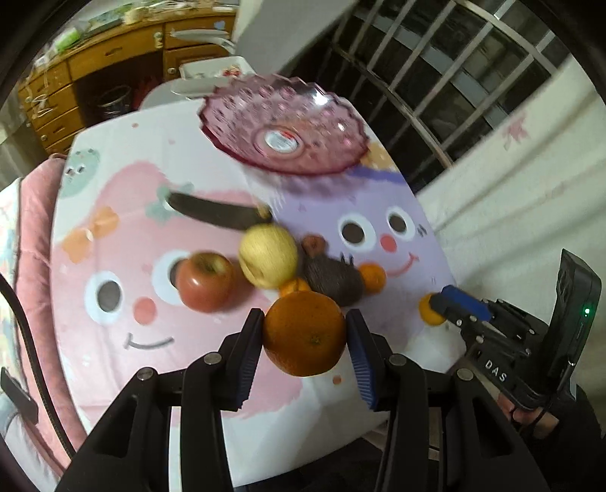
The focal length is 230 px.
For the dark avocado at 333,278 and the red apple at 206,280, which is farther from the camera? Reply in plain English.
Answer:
The more distant is the dark avocado.
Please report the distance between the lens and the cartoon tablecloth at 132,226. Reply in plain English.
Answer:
Somewhere near 25.7 cm.
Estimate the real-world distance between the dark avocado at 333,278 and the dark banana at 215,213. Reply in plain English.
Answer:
About 16.2 cm, straight-line.
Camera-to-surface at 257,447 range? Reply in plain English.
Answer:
It's about 21.1 cm away.
